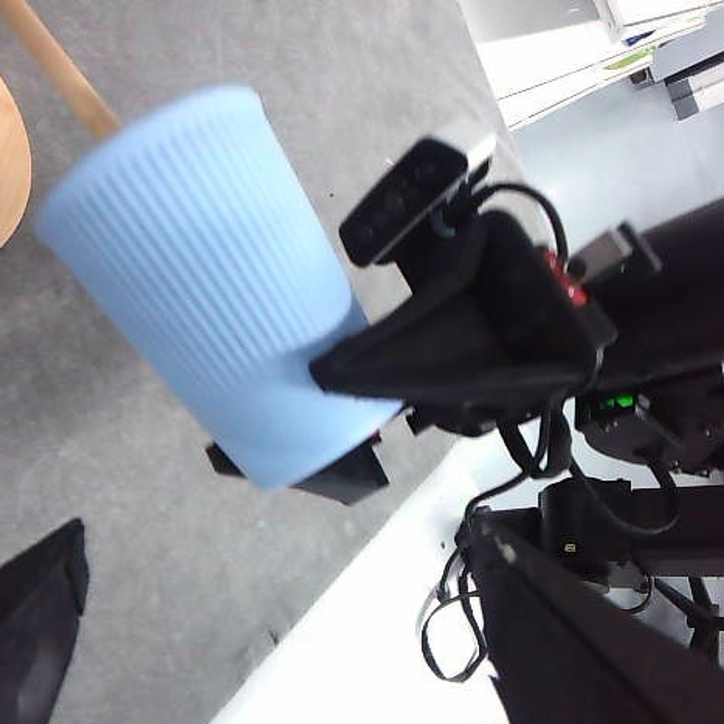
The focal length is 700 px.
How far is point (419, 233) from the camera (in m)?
0.267
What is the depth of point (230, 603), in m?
0.434
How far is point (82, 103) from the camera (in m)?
0.241
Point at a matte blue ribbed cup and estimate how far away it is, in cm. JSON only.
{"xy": [186, 225], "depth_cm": 18.2}
